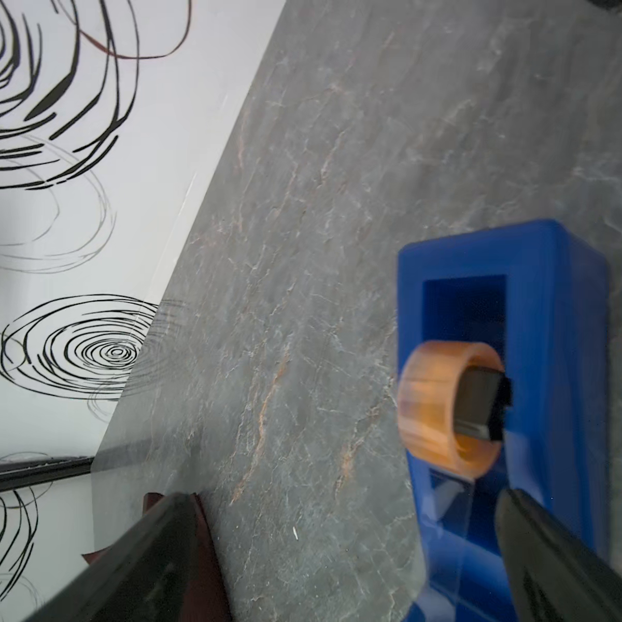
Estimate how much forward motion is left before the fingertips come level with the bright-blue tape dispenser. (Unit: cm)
around 2.6 cm

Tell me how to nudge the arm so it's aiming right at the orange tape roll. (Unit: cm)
right 2.6 cm, up 1.3 cm

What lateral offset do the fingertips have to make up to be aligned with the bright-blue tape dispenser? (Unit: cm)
right 5.7 cm

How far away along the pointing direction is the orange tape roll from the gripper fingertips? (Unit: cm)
around 2.4 cm

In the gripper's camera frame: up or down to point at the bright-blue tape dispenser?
up

